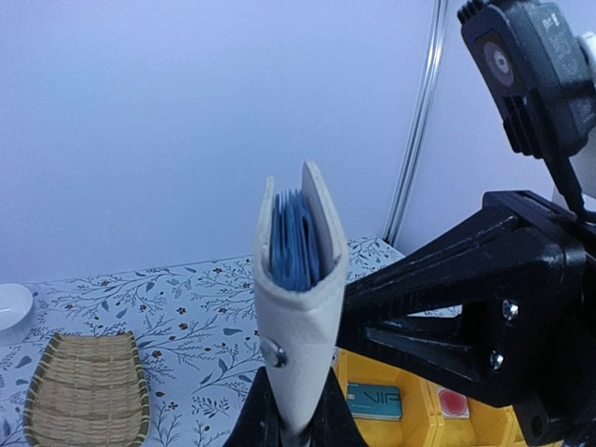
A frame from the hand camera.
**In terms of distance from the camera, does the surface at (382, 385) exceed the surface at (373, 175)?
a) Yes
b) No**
b

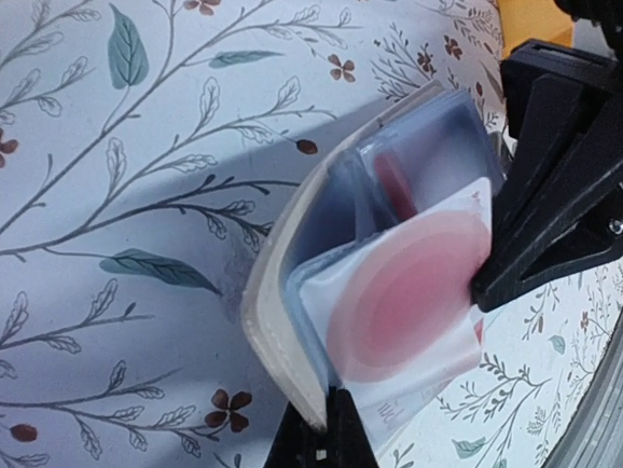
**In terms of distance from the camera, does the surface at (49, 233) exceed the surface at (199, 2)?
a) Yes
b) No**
b

